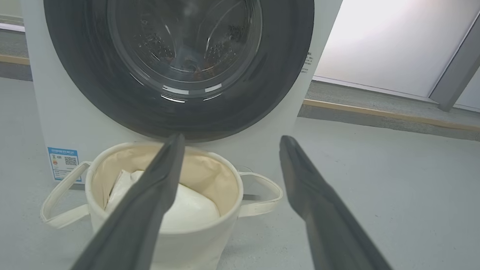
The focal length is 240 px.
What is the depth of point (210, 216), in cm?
56.0
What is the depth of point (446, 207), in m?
0.935
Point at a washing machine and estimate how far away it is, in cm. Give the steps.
Location: (177, 29)
Edge pixels: (30, 62), (317, 62)
Span in the image = 317 - 30 = 287 px
True span ~ 58.3 cm
Distance from the camera = focal length * true span / span in the image = 240 * 58.3 / 287 = 48.8 cm
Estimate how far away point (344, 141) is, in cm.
123.5
